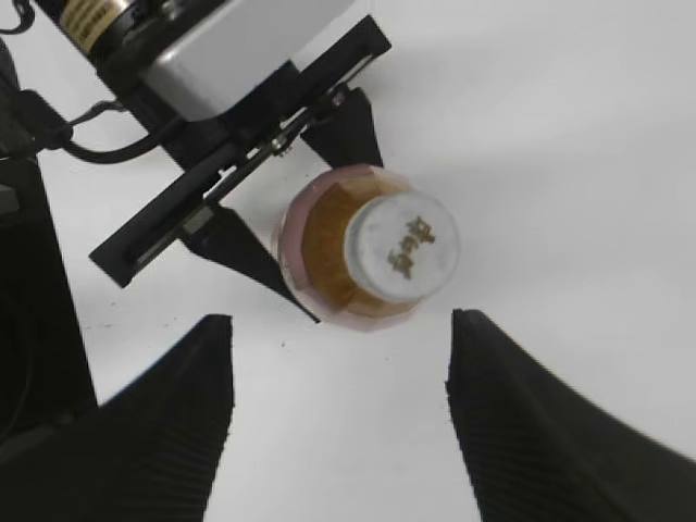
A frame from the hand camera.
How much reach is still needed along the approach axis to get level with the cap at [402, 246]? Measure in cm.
~2.5cm
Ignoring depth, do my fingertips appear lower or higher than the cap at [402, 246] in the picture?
Lower
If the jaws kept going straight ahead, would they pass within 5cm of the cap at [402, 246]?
Yes
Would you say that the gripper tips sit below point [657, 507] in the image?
No
